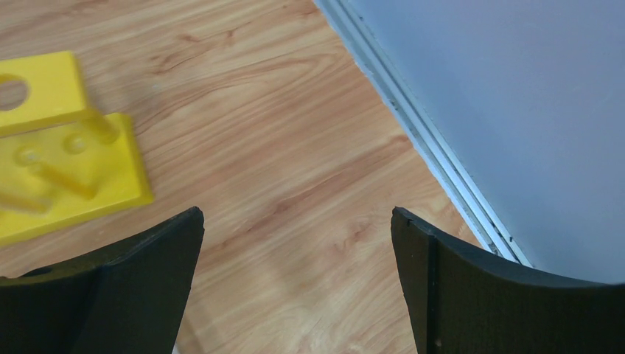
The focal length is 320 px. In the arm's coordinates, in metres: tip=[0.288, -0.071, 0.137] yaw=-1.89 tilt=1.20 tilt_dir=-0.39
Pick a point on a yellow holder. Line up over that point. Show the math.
Yellow holder: pixel (51, 149)
Spot straight below the gripper: (275, 245)
Offset right in the picture ~ -0.172 m
Offset up in the picture ~ 0.063 m
Picture right, in the arm's axes = (cos(yaw), sin(yaw)) = (cos(-1.89), sin(-1.89)) = (-0.314, -0.949)
Picture up, in the arm's axes = (-sin(yaw), cos(yaw)) = (0.949, -0.314)
Move = offset right * picture right + offset up * picture up = -0.172 * (-0.314, -0.949) + 0.063 * (0.949, -0.314) = (0.114, 0.143) m
Goal = tip + move = (0.288, -0.071) + (0.114, 0.143) = (0.402, 0.072) m
Length of the move = sqrt(0.114**2 + 0.143**2) = 0.183 m
Already lined up (within 0.02 m)? 0.183 >= 0.02, so no
